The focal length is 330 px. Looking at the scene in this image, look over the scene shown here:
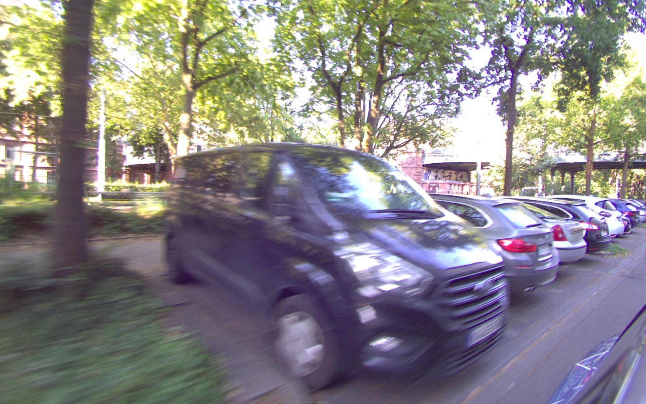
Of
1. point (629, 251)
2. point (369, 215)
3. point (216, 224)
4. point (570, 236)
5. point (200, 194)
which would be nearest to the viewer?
point (369, 215)

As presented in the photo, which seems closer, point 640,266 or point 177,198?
point 177,198

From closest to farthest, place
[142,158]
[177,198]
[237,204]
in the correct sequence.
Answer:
[237,204] < [177,198] < [142,158]

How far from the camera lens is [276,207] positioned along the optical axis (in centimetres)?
270

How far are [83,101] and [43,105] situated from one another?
3594 centimetres

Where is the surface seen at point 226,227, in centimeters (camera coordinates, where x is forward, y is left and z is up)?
(352, 97, -30)

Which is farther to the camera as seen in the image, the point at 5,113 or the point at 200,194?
the point at 5,113

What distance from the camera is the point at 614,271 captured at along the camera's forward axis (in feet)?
22.7

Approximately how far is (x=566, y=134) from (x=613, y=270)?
1951 centimetres

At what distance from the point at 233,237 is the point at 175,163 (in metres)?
2.65

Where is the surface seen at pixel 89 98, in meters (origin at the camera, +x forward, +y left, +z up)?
(3.62, 2.48, 1.03)

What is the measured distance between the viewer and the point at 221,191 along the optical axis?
3761mm

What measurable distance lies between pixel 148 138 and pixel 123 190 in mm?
28108

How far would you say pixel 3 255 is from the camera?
3.31 m

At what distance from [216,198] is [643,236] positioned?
638 inches

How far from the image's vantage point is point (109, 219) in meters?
8.61

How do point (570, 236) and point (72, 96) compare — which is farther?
point (570, 236)

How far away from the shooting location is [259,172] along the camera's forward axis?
11.6ft

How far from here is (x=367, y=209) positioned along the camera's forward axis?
2636 millimetres

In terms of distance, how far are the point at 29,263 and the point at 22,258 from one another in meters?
0.38

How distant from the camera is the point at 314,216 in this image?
8.41 feet

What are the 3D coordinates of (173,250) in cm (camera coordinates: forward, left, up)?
(506, 221, -76)

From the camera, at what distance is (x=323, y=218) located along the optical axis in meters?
2.47
